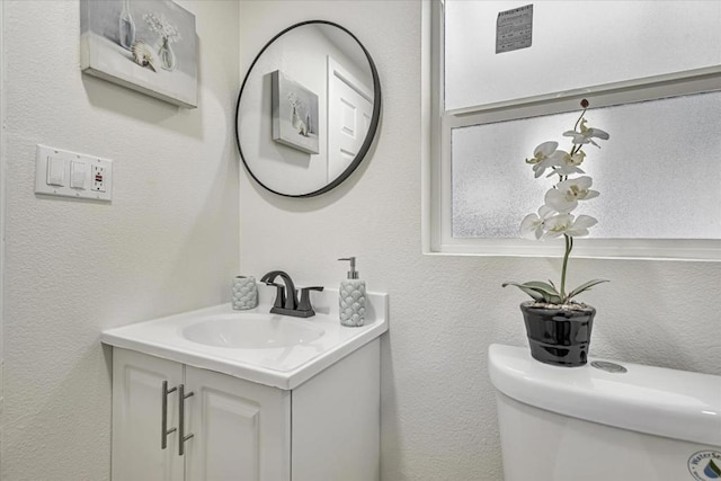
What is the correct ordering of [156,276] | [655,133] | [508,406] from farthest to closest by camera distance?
1. [156,276]
2. [655,133]
3. [508,406]

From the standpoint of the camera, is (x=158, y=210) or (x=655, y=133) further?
(x=158, y=210)

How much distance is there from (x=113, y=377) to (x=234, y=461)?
0.46m

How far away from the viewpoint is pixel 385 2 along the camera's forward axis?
109cm

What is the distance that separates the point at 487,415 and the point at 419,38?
1079 mm

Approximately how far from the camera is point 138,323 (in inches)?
39.5

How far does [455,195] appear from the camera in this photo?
1.08m

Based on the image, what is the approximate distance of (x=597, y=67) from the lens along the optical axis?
0.91 m

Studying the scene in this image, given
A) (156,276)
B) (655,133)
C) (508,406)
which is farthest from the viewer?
(156,276)

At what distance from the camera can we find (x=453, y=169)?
1.08m

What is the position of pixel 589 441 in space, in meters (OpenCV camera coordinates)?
(0.41, 0.36, 0.62)

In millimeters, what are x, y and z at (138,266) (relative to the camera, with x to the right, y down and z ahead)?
(-638, 74, 1010)

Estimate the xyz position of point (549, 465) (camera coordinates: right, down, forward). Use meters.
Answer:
(0.35, 0.42, 0.66)

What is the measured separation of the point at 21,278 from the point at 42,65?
491 millimetres

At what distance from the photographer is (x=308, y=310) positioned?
3.65 ft

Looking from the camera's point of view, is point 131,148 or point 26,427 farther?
point 131,148

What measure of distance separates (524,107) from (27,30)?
1.23 metres

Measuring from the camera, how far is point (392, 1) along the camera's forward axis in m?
1.08

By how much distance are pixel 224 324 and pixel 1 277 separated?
534 millimetres

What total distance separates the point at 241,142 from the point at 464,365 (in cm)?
107

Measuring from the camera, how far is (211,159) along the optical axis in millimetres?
1231

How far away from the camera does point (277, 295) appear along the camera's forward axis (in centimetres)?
117
